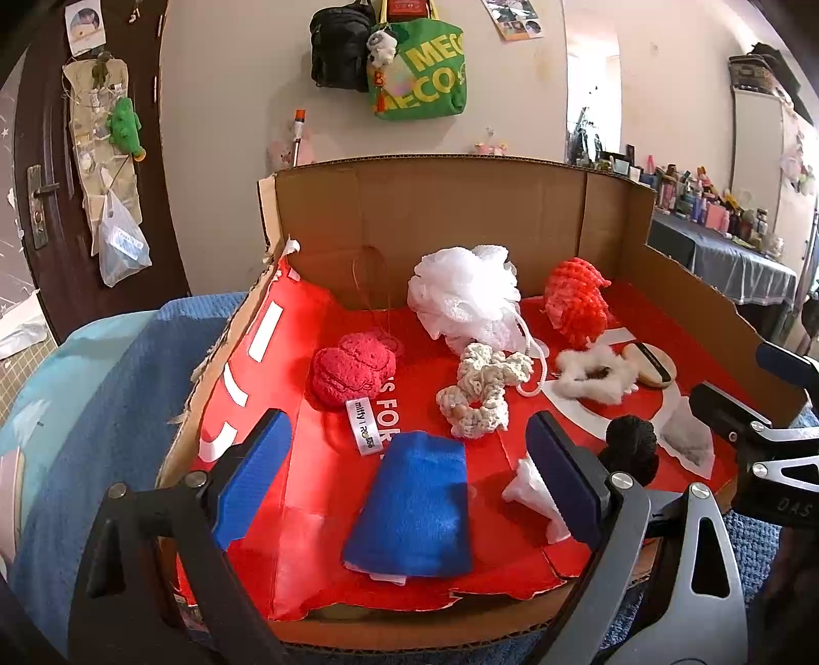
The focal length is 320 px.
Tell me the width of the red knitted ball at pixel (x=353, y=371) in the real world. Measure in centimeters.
Around 5.7 centimeters.
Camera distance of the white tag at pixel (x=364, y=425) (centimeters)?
Around 16.4 centimeters.
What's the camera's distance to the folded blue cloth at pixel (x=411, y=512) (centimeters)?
Around 11.7 centimeters.
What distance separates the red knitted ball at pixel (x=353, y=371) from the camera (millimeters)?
Around 180 millimeters.
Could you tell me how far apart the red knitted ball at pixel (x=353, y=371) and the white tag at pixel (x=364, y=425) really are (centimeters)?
Around 3.2 centimeters.
